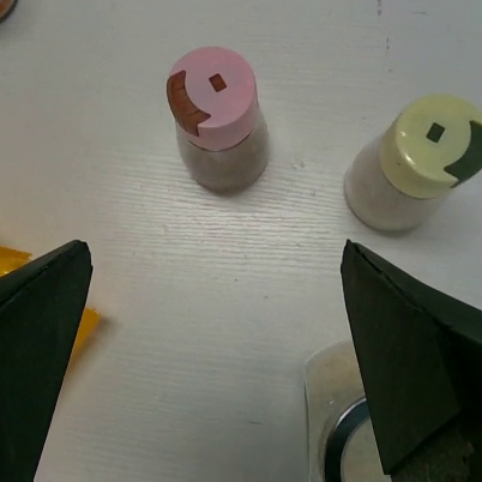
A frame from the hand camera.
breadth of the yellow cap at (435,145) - 5.5 cm.
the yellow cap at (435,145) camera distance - 22.9 cm.
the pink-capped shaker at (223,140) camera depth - 25.6 cm.
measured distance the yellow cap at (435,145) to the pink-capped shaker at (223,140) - 10.8 cm.
